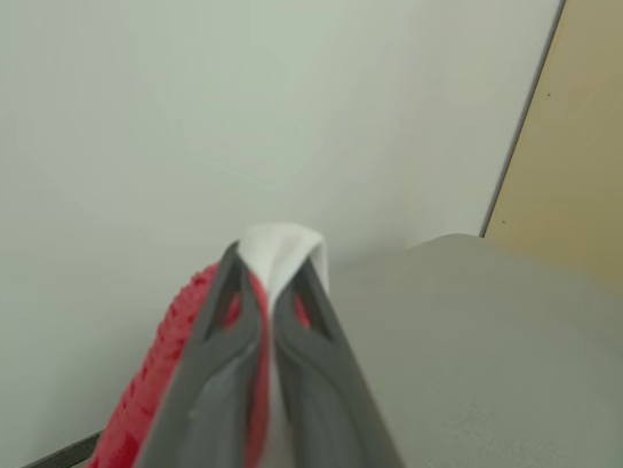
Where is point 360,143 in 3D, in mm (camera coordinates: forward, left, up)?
(1290, -113, 208)

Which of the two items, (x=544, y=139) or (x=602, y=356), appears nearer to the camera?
(x=602, y=356)

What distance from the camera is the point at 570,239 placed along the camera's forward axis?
2.022m

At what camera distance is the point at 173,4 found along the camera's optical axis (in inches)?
30.68

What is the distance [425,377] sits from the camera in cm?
79.6

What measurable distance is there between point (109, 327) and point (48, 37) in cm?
48.0

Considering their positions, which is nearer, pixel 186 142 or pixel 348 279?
pixel 186 142

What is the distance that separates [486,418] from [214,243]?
553mm

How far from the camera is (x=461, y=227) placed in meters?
1.978

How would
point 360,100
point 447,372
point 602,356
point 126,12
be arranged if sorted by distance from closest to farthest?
point 126,12 < point 447,372 < point 602,356 < point 360,100

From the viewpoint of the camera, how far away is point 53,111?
2.320ft

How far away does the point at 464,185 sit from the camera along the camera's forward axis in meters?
1.849

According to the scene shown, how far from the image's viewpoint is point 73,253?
810 mm

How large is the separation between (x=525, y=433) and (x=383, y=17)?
33.32 inches

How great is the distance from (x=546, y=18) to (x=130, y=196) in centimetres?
156.7

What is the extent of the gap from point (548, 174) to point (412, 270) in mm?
1058

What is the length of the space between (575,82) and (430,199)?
25.81 inches

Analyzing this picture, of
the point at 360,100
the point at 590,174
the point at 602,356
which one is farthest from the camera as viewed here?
the point at 590,174

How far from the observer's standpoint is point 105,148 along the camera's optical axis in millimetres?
786

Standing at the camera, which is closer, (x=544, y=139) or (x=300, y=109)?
(x=300, y=109)

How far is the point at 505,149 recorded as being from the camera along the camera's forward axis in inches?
79.45

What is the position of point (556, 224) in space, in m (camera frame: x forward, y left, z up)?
(2.027, -0.872, 0.031)

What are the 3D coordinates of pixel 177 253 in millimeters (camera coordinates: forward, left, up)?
(976, 238, -36)
